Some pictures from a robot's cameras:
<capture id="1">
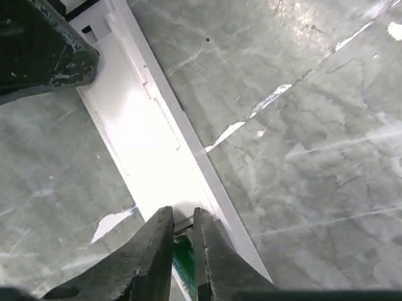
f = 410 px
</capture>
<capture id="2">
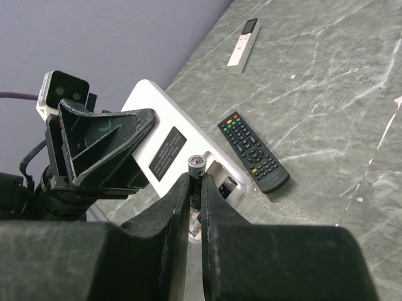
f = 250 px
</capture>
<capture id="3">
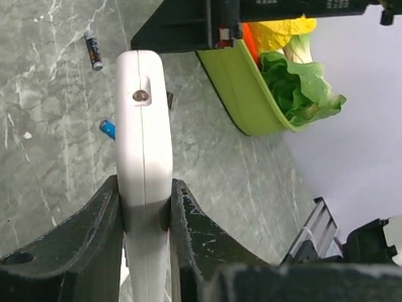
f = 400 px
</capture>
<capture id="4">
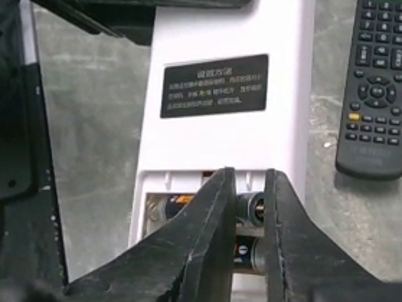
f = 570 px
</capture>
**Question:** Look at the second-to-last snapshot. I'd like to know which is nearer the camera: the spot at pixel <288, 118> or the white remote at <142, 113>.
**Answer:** the white remote at <142, 113>

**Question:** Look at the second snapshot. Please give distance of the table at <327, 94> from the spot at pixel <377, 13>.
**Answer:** 19.2 centimeters

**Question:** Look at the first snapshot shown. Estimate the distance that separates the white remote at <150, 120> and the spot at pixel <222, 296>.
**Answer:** 9.0 centimeters

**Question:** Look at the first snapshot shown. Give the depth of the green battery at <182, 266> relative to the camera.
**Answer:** 15.3 centimeters

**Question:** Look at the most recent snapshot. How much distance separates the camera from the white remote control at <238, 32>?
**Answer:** 17.0 centimeters

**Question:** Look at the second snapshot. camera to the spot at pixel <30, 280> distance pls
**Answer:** 3.0 centimeters

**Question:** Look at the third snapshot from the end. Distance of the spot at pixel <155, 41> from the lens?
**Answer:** 65.0 centimeters

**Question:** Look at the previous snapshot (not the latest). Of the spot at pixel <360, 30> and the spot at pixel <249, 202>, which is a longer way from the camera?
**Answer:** the spot at pixel <360, 30>

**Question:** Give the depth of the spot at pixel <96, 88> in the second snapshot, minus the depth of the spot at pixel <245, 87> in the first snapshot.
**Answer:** 42.0 centimeters

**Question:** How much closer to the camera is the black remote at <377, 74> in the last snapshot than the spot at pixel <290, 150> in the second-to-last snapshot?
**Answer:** 40.3 centimeters

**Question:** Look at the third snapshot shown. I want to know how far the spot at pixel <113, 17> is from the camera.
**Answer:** 45.5 centimeters

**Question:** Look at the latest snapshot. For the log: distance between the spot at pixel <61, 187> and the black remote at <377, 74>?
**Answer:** 25.3 centimeters

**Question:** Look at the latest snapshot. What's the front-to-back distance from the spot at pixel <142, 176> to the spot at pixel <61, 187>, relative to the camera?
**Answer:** 26.6 centimeters

